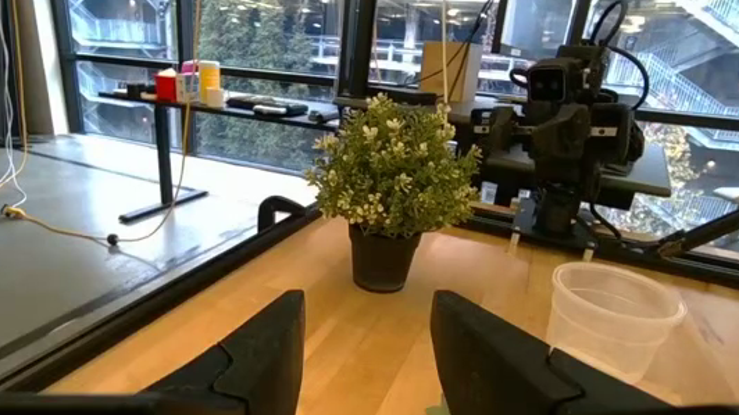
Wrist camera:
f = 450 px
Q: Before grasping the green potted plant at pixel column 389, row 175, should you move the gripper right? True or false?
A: true
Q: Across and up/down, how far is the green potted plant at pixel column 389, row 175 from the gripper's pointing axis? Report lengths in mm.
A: right by 47 millimeters, down by 41 millimeters
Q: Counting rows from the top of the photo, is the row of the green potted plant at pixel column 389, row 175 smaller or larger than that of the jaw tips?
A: smaller
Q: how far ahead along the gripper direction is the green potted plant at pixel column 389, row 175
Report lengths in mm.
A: about 344 millimeters
